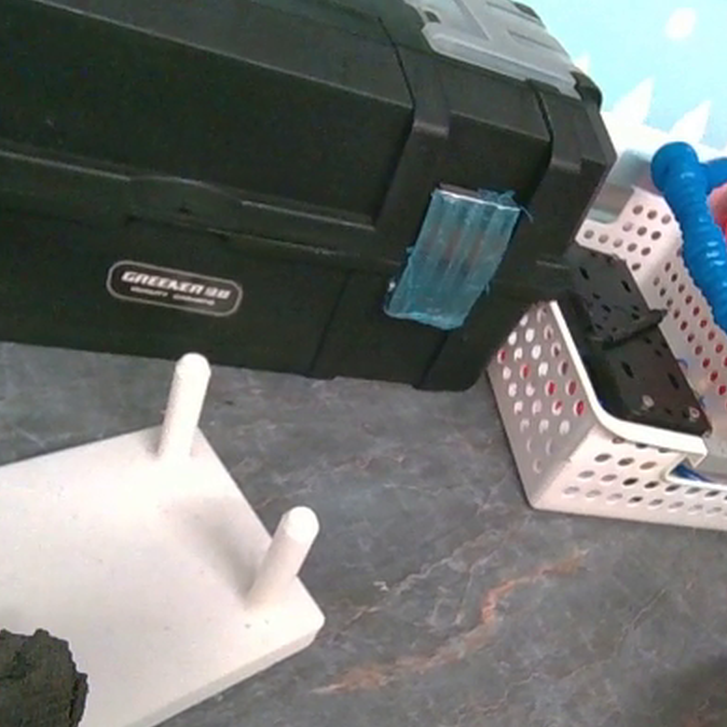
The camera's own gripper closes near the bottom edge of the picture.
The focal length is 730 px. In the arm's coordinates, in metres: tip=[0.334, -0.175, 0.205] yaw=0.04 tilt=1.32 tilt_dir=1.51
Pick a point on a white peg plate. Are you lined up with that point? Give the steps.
White peg plate: at (99, 550)
Going straight down, the gripper lands: below the picture
Offset right in the picture ≈ -0.078 m
Offset up in the picture ≈ 0.135 m
Picture right, in the arm's axes = (cos(yaw), sin(yaw)) = (cos(0.04), sin(0.04)) = (0.999, 0.040)
Picture up, in the arm's axes = (-sin(yaw), cos(yaw)) = (-0.040, 0.999)
Move = offset right × picture right + offset up × picture up = -0.078 × (0.999, 0.040) + 0.135 × (-0.040, 0.999) = (-0.083, 0.132) m
New position = tip + move = (0.334, -0.175) + (-0.083, 0.132) = (0.251, -0.043) m
Distance to move = √((-0.083)² + 0.132²) = 0.156 m
Lined up (within 0.02 m)? 0.156 ≥ 0.02, so no
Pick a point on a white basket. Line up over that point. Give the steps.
White basket: at (604, 440)
Going straight down, the gripper lands: below the picture
Offset right in the picture ≈ 0.132 m
Offset up in the picture ≈ 0.227 m
Picture right, in the arm's axes = (cos(yaw), sin(yaw)) = (cos(0.04), sin(0.04)) = (0.999, 0.040)
Picture up, in the arm's axes = (-sin(yaw), cos(yaw)) = (-0.040, 0.999)
Move = offset right × picture right + offset up × picture up = 0.132 × (0.999, 0.040) + 0.227 × (-0.040, 0.999) = (0.123, 0.232) m
New position = tip + move = (0.334, -0.175) + (0.123, 0.232) = (0.457, 0.057) m
Distance to move = √(0.123² + 0.232²) = 0.263 m
Already lined up (within 0.02 m)? 0.263 ≥ 0.02, so no
